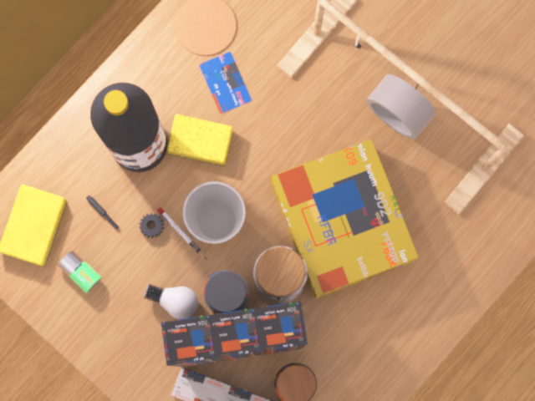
| the box at (234,335)-the bulb at (174,300) closer to camera | the box |
| camera depth of the battery at (79,271) | 1.90 m |
| the gear at (149,220) / the bulb at (174,300) distance | 0.13 m |
| the surface at (394,127) depth | 1.92 m |
